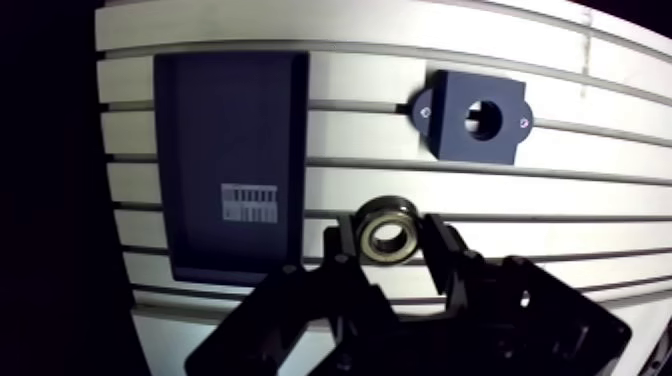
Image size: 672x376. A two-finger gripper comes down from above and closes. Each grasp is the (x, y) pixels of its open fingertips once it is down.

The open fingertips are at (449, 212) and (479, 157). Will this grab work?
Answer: No

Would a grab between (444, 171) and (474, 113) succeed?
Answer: Yes

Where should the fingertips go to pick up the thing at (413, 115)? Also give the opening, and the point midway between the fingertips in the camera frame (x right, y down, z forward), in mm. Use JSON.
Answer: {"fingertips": [[446, 162], [472, 64]], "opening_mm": 90, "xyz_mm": [120, -67, 312]}

